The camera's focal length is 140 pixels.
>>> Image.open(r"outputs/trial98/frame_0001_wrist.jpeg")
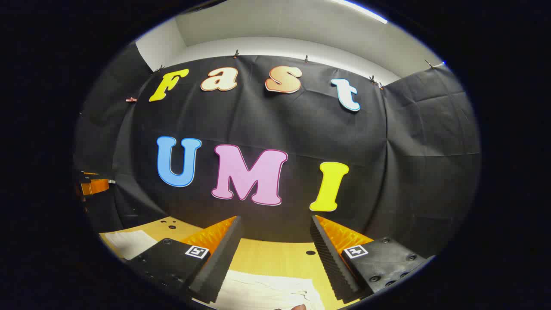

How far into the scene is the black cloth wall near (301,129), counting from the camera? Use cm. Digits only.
45.0
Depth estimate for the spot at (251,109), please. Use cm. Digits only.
43.7
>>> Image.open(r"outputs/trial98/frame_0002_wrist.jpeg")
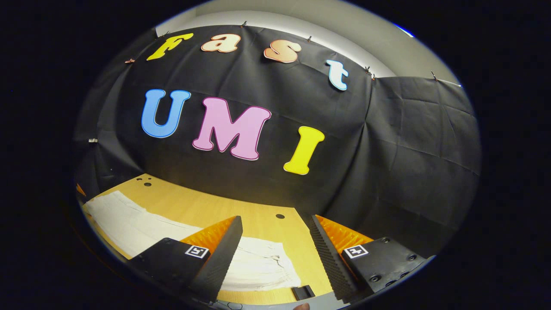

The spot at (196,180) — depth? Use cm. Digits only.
46.2
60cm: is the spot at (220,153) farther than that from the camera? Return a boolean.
False
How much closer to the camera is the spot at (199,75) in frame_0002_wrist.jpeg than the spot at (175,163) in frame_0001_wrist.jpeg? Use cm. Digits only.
8.8
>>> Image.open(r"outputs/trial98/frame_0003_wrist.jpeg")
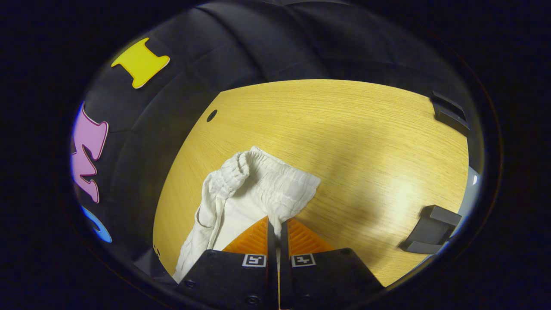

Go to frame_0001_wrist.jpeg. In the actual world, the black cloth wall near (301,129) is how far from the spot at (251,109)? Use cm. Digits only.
18.9
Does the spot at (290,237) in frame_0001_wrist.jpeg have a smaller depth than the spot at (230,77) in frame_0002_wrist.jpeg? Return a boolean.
False
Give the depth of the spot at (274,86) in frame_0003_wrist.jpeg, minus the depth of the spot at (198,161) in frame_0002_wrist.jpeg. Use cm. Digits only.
-14.8
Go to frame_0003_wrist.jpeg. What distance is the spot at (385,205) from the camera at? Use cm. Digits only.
9.2
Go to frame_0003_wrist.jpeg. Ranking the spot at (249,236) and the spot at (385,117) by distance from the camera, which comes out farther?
spot at (385,117)
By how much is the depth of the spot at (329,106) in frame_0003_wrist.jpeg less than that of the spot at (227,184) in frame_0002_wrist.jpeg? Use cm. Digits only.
31.6
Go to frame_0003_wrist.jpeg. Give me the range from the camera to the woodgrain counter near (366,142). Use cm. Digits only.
13.0
